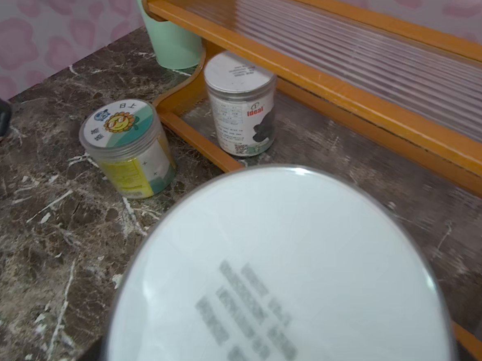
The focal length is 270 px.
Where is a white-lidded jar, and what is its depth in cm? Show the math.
Pixel: (240, 83)
Edges: (210, 103), (273, 105)
Apparent size = sqrt((273 - 210)^2 + (105 - 103)^2) = 63 px
Actual size: about 7.5 cm
Distance from the camera = focal length * actual size / apparent size = 270 * 7.5 / 63 = 32.1 cm
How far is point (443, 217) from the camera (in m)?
0.32
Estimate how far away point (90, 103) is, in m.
0.48
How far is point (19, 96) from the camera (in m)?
0.49
